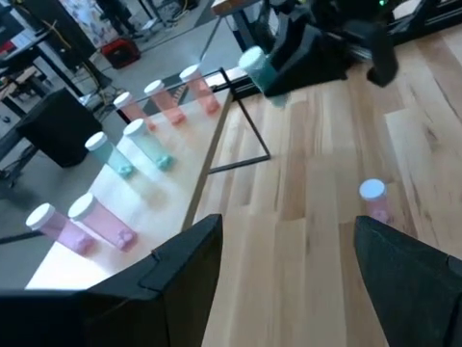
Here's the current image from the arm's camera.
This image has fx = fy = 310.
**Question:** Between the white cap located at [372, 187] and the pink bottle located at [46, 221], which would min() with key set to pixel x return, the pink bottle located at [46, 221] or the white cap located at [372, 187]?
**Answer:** the pink bottle

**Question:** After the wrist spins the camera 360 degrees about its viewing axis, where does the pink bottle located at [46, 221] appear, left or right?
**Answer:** left

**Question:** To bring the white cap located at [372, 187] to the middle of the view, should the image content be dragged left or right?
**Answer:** left

